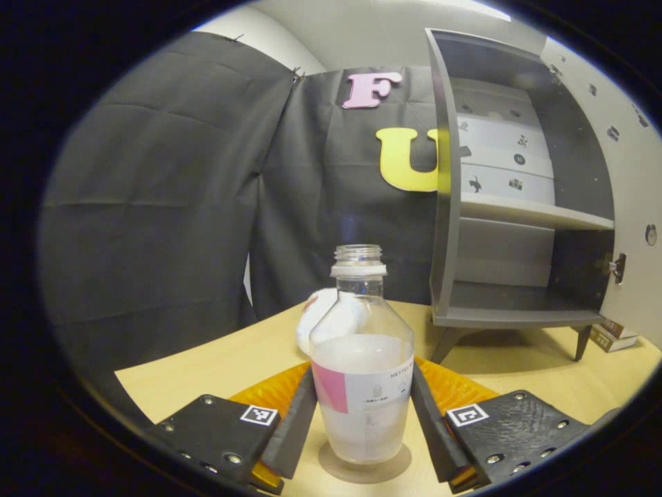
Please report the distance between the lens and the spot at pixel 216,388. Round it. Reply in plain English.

The spot at pixel 216,388 is at a depth of 10 in.

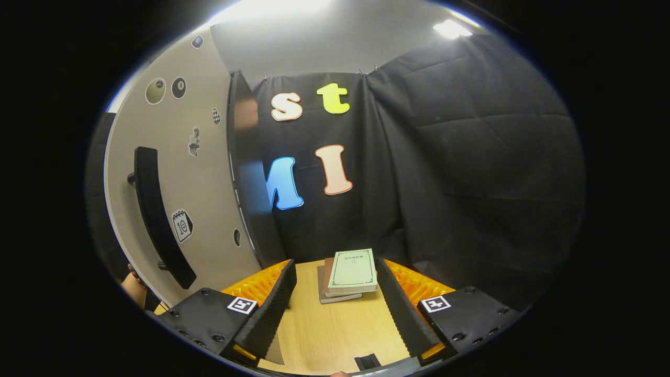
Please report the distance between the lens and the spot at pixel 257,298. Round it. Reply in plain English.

The spot at pixel 257,298 is at a depth of 3 in.

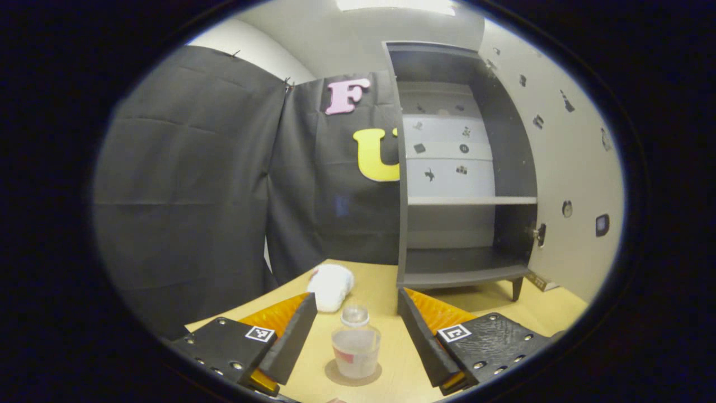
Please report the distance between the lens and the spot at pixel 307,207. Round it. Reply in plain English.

The spot at pixel 307,207 is at a depth of 39 in.

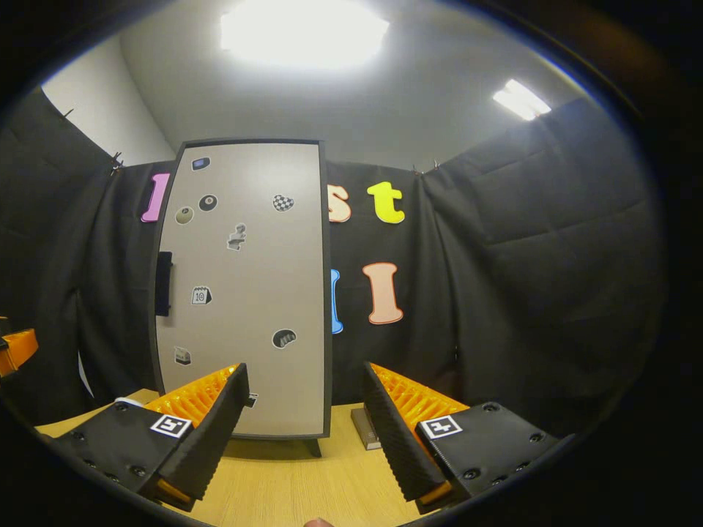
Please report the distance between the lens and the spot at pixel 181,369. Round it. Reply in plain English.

The spot at pixel 181,369 is at a depth of 13 in.

